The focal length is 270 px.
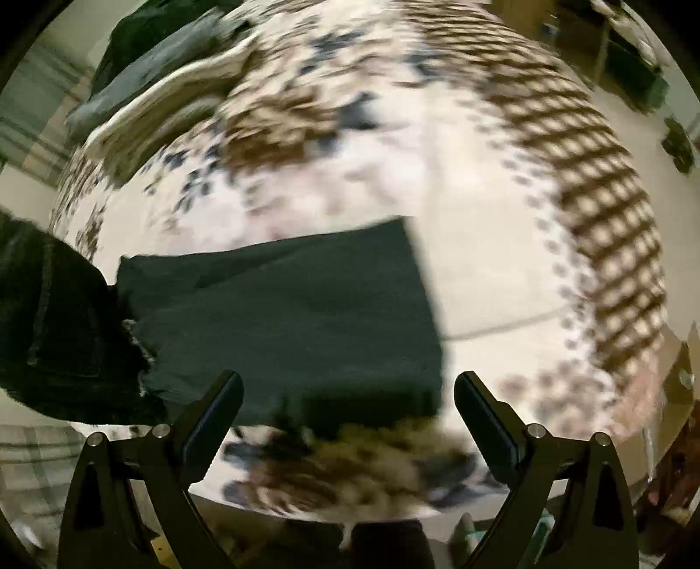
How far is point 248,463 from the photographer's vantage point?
7.89 inches

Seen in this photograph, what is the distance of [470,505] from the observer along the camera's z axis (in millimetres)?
153

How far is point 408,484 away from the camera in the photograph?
16.9 cm

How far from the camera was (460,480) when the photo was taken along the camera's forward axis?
0.526 ft

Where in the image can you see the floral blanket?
[503,245]

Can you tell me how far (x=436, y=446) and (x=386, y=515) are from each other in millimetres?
79

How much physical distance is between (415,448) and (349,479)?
5.9cm

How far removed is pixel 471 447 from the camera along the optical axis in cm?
16.4

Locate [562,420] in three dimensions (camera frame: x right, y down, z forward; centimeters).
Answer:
(17.1, 9.9, 14.7)

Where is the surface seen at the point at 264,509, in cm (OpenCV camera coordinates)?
(-8.2, 20.7, 19.2)

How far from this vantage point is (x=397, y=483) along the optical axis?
17.1 cm

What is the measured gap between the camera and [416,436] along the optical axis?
6.90 inches

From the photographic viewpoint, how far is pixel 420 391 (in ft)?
0.59

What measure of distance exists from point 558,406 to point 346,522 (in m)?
0.20
